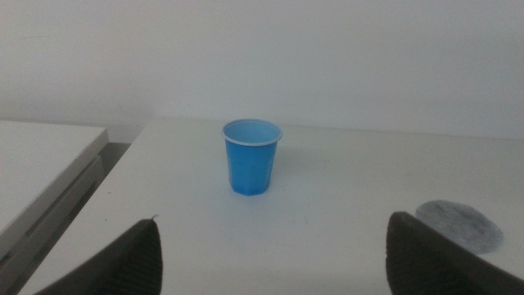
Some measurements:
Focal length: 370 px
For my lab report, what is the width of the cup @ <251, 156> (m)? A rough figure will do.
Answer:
about 0.06 metres
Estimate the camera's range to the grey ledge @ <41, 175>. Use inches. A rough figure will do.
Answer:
about 19 inches
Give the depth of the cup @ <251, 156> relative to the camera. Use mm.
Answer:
about 420 millimetres
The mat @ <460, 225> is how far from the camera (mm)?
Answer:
about 423 millimetres
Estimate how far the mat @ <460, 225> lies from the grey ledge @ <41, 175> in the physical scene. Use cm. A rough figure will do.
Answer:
about 51 centimetres
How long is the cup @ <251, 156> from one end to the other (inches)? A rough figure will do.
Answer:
about 4 inches
